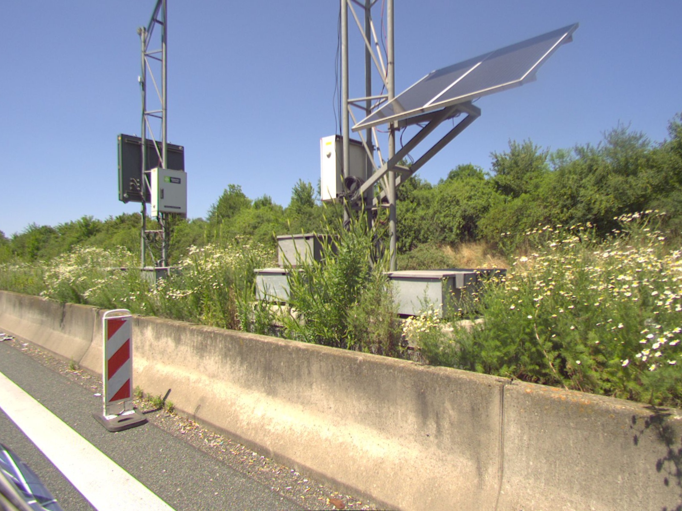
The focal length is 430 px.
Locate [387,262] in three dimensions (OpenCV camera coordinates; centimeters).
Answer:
(43, 6, 388)

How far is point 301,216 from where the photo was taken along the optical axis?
143 feet

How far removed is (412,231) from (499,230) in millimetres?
6784

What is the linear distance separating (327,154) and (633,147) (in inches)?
996

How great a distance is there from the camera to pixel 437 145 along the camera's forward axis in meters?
3.75

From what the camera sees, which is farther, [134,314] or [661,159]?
[661,159]

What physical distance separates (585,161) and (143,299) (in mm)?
27754

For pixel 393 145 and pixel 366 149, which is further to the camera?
pixel 366 149

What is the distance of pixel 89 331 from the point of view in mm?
6406

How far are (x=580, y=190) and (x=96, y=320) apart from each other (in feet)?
84.9

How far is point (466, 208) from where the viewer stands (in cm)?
2874

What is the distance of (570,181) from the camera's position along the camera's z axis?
2461cm

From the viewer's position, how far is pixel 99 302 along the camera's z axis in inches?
242

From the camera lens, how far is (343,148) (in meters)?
4.06

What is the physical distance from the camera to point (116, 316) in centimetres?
562

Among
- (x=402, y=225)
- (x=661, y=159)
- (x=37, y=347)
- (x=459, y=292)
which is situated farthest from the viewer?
(x=402, y=225)

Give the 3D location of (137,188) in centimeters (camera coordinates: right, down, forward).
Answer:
(-344, -111, 731)

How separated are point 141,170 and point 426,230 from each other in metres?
25.4

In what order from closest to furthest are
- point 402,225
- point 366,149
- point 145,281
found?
1. point 366,149
2. point 145,281
3. point 402,225

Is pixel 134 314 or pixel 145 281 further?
pixel 145 281

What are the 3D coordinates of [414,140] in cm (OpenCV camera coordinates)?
(62, -93, 351)

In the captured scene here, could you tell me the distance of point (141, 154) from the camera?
754cm

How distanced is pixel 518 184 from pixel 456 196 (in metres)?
4.20
